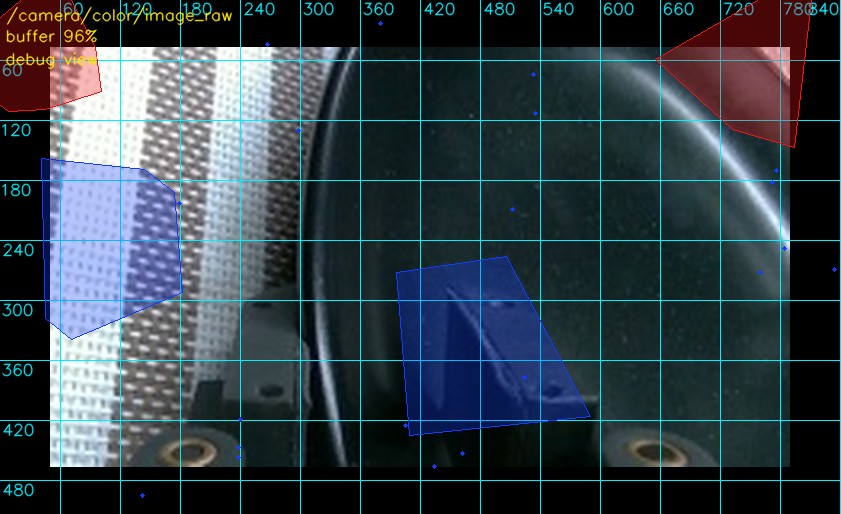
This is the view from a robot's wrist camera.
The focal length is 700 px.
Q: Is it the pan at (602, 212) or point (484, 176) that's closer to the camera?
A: point (484, 176)
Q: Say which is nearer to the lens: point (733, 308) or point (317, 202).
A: point (317, 202)
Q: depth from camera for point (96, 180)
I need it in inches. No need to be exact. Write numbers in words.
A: four inches
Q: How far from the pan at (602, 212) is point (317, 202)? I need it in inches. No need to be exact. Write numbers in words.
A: five inches
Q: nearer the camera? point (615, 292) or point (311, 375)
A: point (311, 375)
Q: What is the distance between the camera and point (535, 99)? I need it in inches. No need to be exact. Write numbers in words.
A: seven inches
